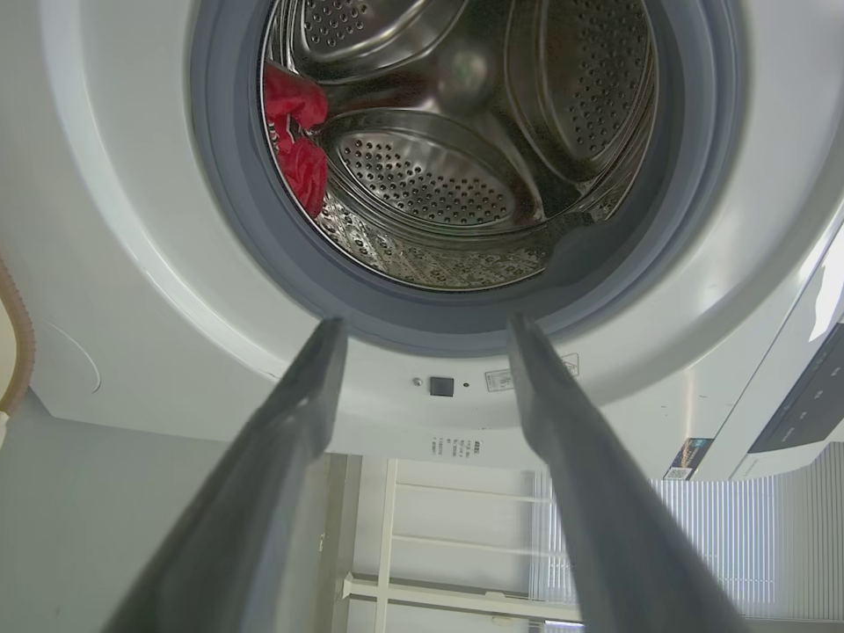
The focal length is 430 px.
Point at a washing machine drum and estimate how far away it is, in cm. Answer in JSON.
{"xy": [524, 137], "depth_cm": 63.5}
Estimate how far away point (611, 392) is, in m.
0.371
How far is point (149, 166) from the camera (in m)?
0.309
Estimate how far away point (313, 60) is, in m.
0.611
